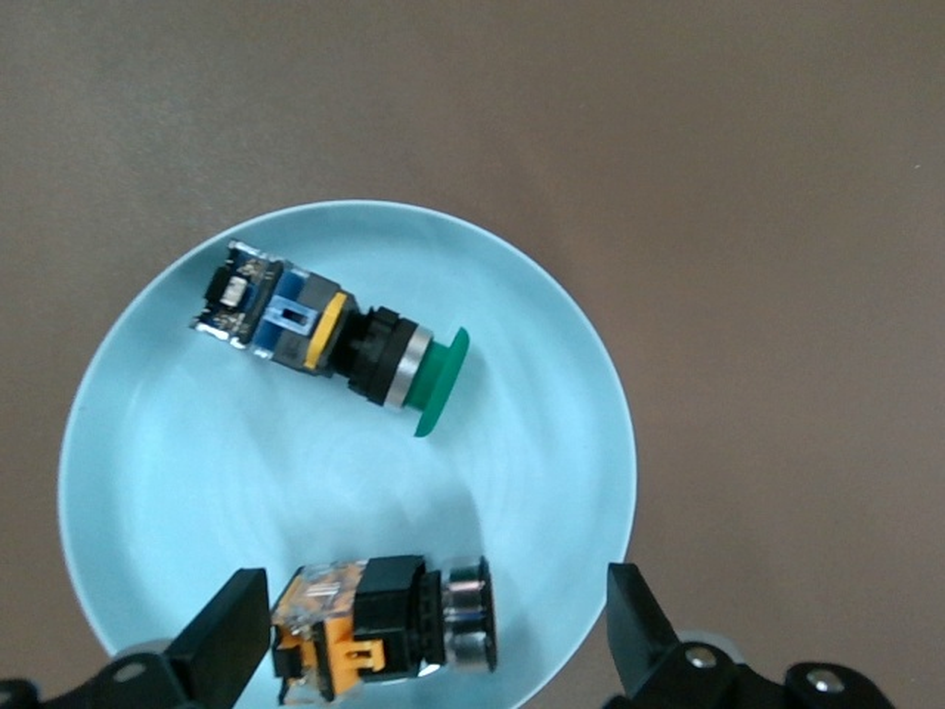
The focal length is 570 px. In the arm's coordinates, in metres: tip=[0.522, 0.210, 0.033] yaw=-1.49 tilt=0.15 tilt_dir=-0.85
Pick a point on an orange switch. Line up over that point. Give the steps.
Orange switch: pixel (386, 621)
Where the gripper would land: (435, 533)
Gap right in the picture ≈ -0.017 m
Gap up in the picture ≈ -0.015 m
Picture right, in the arm's axes = (cos(yaw), sin(yaw)) = (cos(-1.49), sin(-1.49)) = (0.081, -0.997)
Picture up, in the arm's axes = (-sin(yaw), cos(yaw)) = (0.997, 0.081)
Move = gap right × picture right + gap up × picture up = -0.017 × (0.081, -0.997) + (-0.015) × (0.997, 0.081) = (-0.016, 0.016) m
Goal = tip + move = (0.522, 0.210) + (-0.016, 0.016) = (0.506, 0.226) m
Distance to move = √((-0.016)² + 0.016²) = 0.023 m
Lined up to begin with (within 0.02 m)? 0.023 ≥ 0.02, so no
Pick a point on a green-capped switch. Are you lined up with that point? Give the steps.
Green-capped switch: pixel (332, 340)
Where the gripper would land: (435, 533)
Gap right in the picture ≈ -0.030 m
Gap up in the picture ≈ 0.070 m
Picture right, in the arm's axes = (cos(yaw), sin(yaw)) = (cos(-1.49), sin(-1.49)) = (0.081, -0.997)
Picture up, in the arm's axes = (-sin(yaw), cos(yaw)) = (0.997, 0.081)
Move = gap right × picture right + gap up × picture up = -0.030 × (0.081, -0.997) + 0.070 × (0.997, 0.081) = (0.067, 0.036) m
Goal = tip + move = (0.522, 0.210) + (0.067, 0.036) = (0.589, 0.246) m
Distance to move = √(0.067² + 0.036²) = 0.076 m
Lined up (within 0.02 m)? 0.076 ≥ 0.02, so no
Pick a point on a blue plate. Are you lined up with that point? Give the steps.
Blue plate: pixel (164, 488)
Where the gripper would land: (435, 533)
Gap right in the picture ≈ -0.093 m
Gap up in the picture ≈ 0.022 m
Picture right, in the arm's axes = (cos(yaw), sin(yaw)) = (cos(-1.49), sin(-1.49)) = (0.081, -0.997)
Picture up, in the arm's axes = (-sin(yaw), cos(yaw)) = (0.997, 0.081)
Move = gap right × picture right + gap up × picture up = -0.093 × (0.081, -0.997) + 0.022 × (0.997, 0.081) = (0.014, 0.095) m
Goal = tip + move = (0.522, 0.210) + (0.014, 0.095) = (0.536, 0.305) m
Distance to move = √(0.014² + 0.095²) = 0.096 m
Lined up (within 0.02 m)? 0.096 ≥ 0.02, so no
